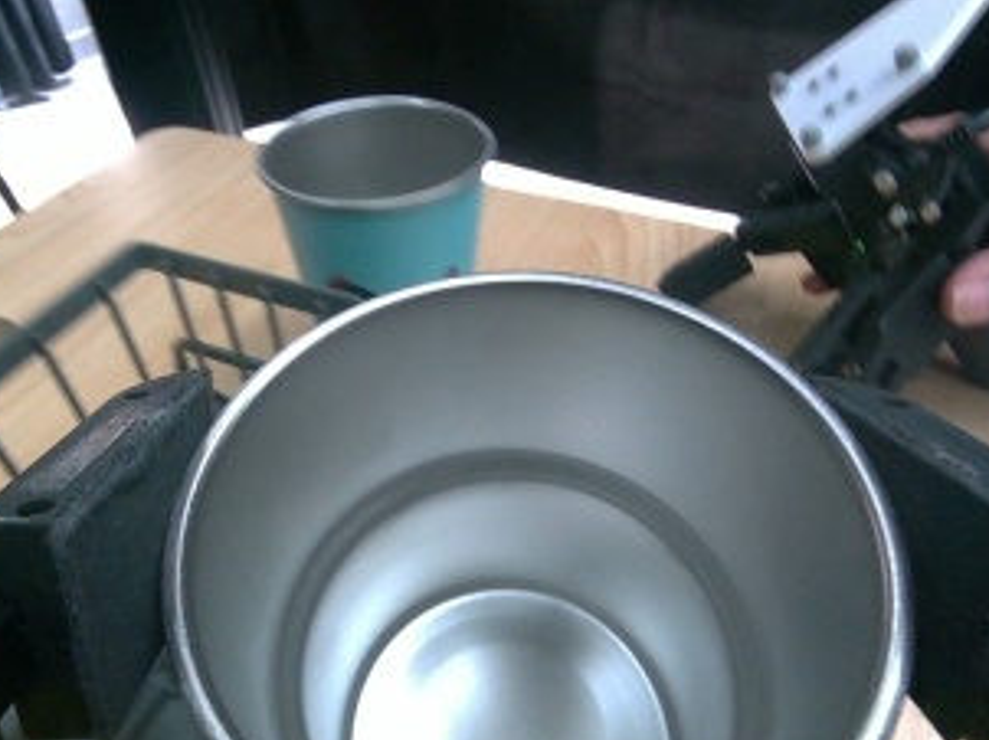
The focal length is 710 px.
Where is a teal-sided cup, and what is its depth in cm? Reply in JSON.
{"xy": [371, 168], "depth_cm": 29.2}
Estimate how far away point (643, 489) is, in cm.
10.1
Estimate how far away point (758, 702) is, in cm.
8.5
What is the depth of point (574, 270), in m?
0.38
